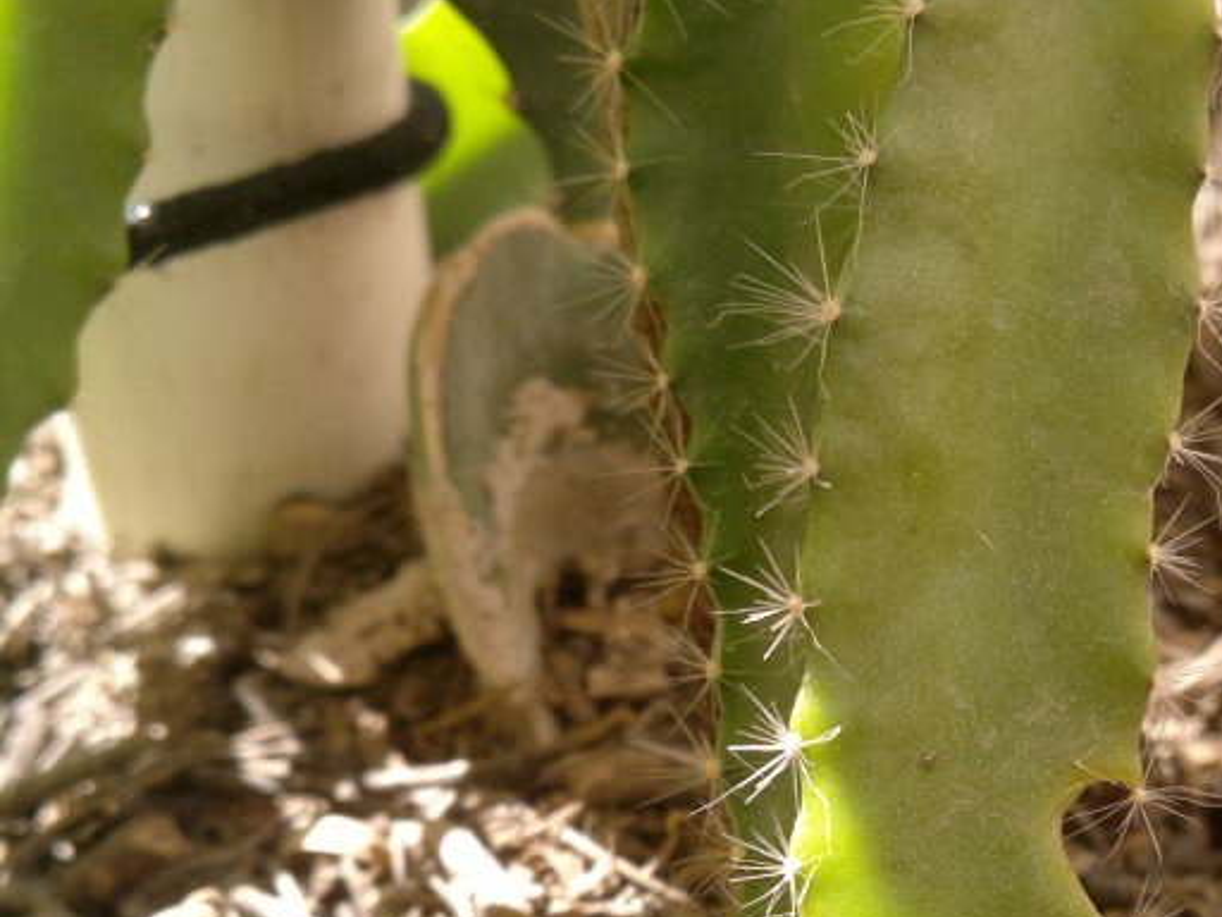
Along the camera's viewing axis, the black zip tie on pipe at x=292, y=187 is 35cm out.
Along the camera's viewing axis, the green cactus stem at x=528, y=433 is 36cm out.
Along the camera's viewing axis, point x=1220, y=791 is 35cm out.
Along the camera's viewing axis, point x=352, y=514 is 38cm out.
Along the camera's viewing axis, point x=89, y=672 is 37cm out.
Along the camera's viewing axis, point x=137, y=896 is 34cm out.
